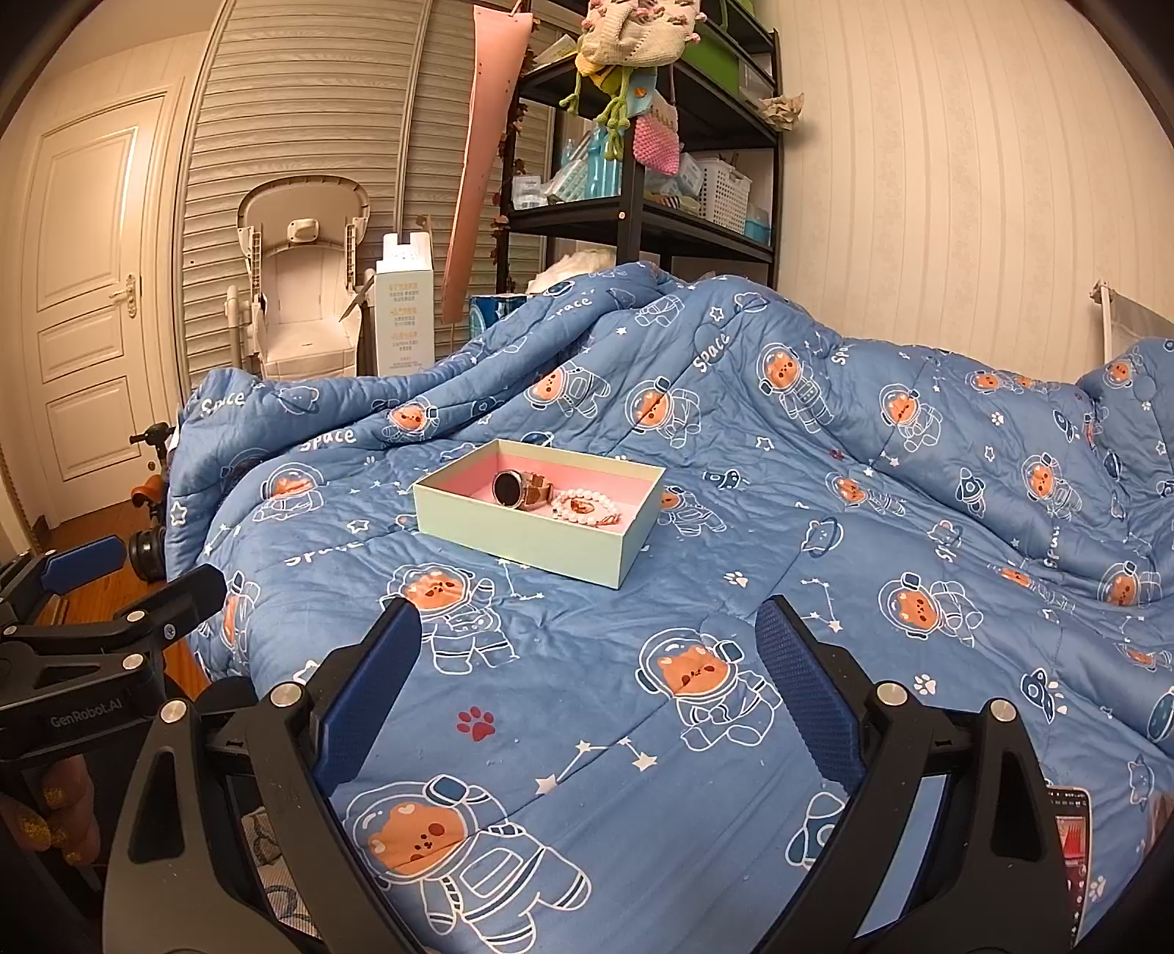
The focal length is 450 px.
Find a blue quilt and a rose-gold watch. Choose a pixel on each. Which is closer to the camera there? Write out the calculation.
Blue quilt: at (588, 766), depth ≈ 19.7 cm
Rose-gold watch: at (515, 488), depth ≈ 44.5 cm
Compare the depths: 19.7 < 44.5
Closer: blue quilt
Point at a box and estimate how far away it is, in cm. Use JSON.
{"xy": [405, 339], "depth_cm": 78.0}
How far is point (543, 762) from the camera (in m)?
0.20
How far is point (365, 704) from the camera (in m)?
0.07
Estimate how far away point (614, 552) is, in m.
0.33
